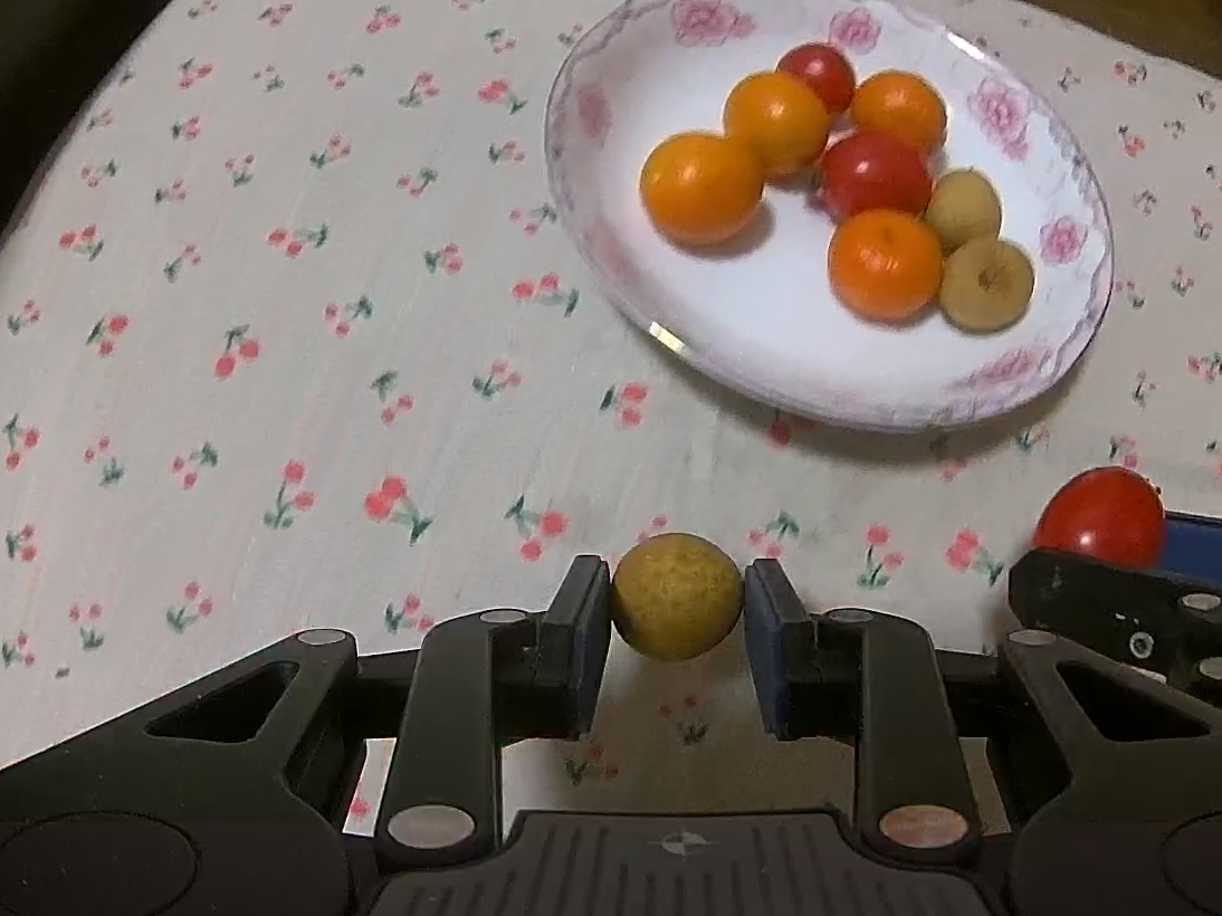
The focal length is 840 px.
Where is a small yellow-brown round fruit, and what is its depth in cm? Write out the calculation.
Position in the image: (675, 589)
Opposite edges: (676, 533), (676, 660)
Apparent size = 660 - 533 = 127 px
Actual size ~ 2.3 cm
Depth = focal length * actual size / apparent size = 840 * 2.3 / 127 = 15.2 cm
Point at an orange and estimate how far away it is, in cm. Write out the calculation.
Position in the image: (699, 180)
Opposite edges: (640, 188), (762, 188)
Apparent size = 762 - 640 = 122 px
Actual size ~ 3.6 cm
Depth = focal length * actual size / apparent size = 840 * 3.6 / 122 = 24.8 cm
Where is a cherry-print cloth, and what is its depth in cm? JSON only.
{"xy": [284, 356], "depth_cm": 22.1}
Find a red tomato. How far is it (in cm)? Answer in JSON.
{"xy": [1104, 513], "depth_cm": 16.2}
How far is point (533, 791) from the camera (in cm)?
18.3
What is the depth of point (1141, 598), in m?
0.135
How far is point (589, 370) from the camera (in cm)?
23.5
